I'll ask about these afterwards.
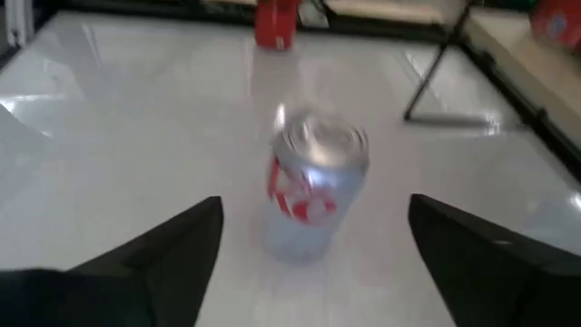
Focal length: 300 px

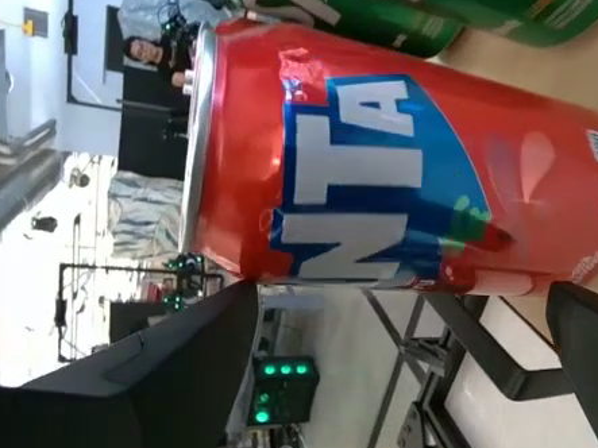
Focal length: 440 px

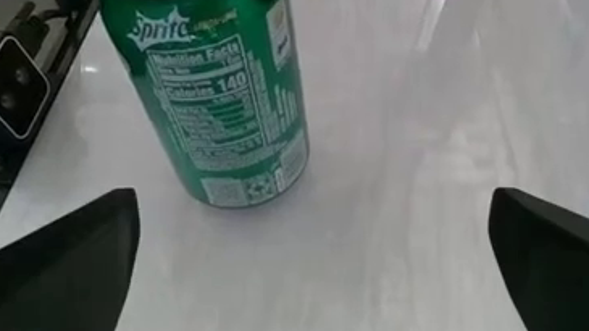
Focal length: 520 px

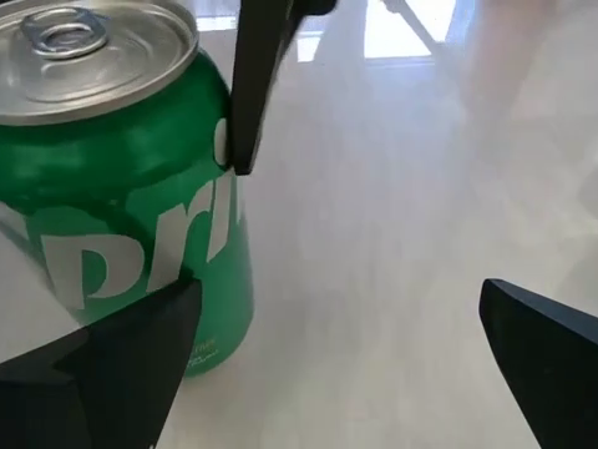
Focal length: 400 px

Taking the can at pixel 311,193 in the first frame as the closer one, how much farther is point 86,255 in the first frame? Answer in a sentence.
The front-to-back separation from the can at pixel 311,193 in the first frame back to point 86,255 in the first frame is 4.6 cm.

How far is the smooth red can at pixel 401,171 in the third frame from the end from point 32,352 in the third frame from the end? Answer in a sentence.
The distance separating the smooth red can at pixel 401,171 in the third frame from the end and point 32,352 in the third frame from the end is roughly 505.5 cm.

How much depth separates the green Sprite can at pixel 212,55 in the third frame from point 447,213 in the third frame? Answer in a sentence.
Seen from the camera, point 447,213 in the third frame lies further off than the green Sprite can at pixel 212,55 in the third frame by about 7.2 cm.

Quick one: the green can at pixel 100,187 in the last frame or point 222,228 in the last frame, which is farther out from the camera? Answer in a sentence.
Of point 222,228 in the last frame and the green can at pixel 100,187 in the last frame, the more distant from the viewpoint is point 222,228 in the last frame.

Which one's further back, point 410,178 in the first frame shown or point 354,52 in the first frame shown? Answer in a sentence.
Looking at point 410,178 in the first frame shown and point 354,52 in the first frame shown, the one further back is point 354,52 in the first frame shown.

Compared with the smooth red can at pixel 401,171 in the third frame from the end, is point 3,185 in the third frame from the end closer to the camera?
no

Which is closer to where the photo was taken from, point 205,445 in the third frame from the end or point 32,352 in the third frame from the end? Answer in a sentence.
Of point 205,445 in the third frame from the end and point 32,352 in the third frame from the end, the shallower in depth is point 205,445 in the third frame from the end.

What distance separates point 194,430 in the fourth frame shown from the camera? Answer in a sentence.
Point 194,430 in the fourth frame shown appears at a camera distance of 14.5 cm.

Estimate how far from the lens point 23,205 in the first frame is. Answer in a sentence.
Along the camera's viewing axis, point 23,205 in the first frame is 25.2 cm out.

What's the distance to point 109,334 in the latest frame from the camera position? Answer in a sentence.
The camera is separated from point 109,334 in the latest frame by 7.3 cm.

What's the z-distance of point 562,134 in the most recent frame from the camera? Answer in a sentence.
Looking through the camera, point 562,134 in the most recent frame is about 26.3 cm away.

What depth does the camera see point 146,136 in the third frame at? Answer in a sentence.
Point 146,136 in the third frame lies at roughly 27.7 cm from the camera.

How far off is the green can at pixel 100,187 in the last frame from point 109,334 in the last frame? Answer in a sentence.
From point 109,334 in the last frame to the green can at pixel 100,187 in the last frame it is 3.0 cm.

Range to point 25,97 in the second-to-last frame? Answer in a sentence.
From where the picture was taken, point 25,97 in the second-to-last frame is about 26.9 cm away.

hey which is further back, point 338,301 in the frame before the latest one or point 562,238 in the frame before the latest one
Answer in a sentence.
Comparing point 562,238 in the frame before the latest one and point 338,301 in the frame before the latest one, the more distant object is point 338,301 in the frame before the latest one.

